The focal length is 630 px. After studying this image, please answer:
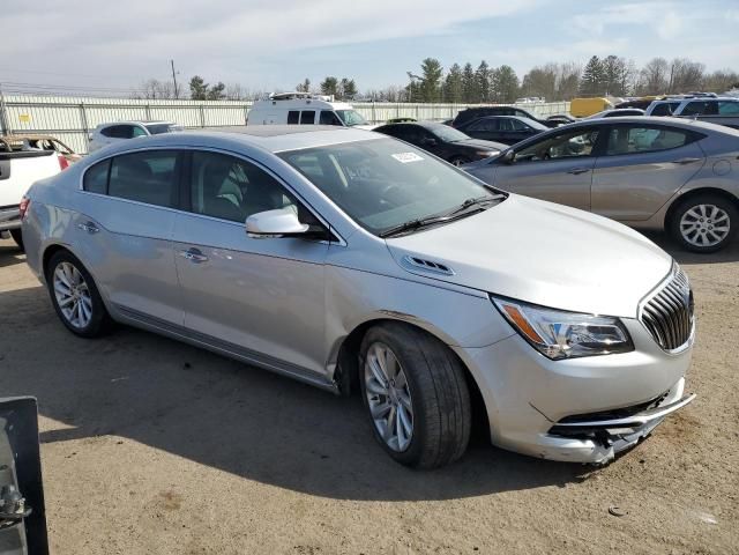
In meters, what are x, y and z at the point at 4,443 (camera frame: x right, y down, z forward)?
(-1.25, 0.57, 2.17)

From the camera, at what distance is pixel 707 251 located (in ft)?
23.8

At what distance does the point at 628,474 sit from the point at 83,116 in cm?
2915

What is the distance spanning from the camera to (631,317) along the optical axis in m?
2.87

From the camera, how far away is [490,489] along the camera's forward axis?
10.0 ft

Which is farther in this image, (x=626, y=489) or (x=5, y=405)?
(x=626, y=489)

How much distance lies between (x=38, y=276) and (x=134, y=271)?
156cm

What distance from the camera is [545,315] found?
279 centimetres

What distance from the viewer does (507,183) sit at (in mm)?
8430

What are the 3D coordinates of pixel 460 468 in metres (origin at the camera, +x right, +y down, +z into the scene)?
(0.46, 0.97, 3.21)

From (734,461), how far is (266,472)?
2.37 meters

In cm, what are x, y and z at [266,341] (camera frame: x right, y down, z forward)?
(-62, 38, 379)

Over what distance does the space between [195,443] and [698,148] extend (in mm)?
6404

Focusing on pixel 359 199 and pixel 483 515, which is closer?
pixel 483 515

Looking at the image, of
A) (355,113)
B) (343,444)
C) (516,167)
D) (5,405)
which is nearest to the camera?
(5,405)

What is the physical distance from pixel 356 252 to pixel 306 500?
1.25 meters

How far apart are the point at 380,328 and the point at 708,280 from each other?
4527 mm

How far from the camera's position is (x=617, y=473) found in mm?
3115

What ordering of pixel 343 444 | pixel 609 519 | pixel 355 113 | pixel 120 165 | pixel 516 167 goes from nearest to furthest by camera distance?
1. pixel 609 519
2. pixel 343 444
3. pixel 120 165
4. pixel 516 167
5. pixel 355 113

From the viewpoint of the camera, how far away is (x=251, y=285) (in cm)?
372

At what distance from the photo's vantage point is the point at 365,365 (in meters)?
3.39

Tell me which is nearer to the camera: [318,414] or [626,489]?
[626,489]

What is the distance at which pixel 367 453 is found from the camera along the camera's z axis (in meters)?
3.41
